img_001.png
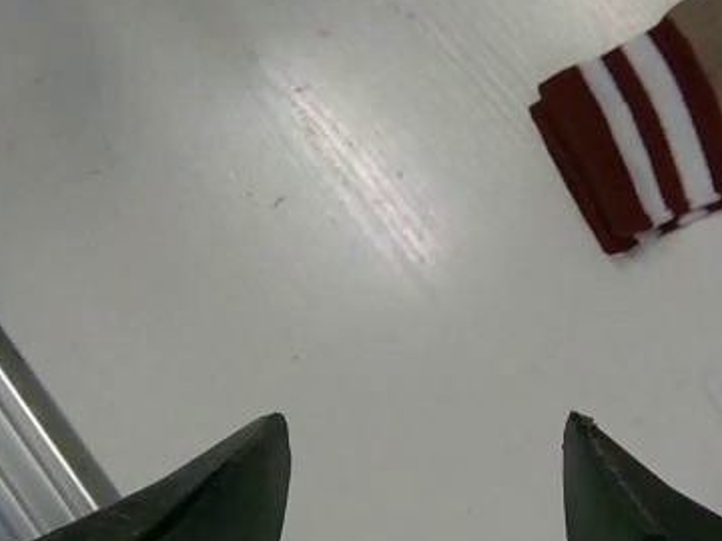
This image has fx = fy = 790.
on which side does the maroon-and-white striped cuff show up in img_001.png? Right.
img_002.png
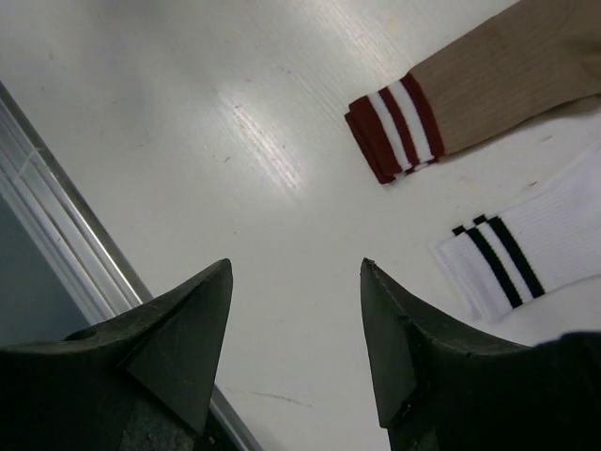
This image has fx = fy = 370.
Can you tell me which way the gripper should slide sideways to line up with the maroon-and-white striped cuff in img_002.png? Right.
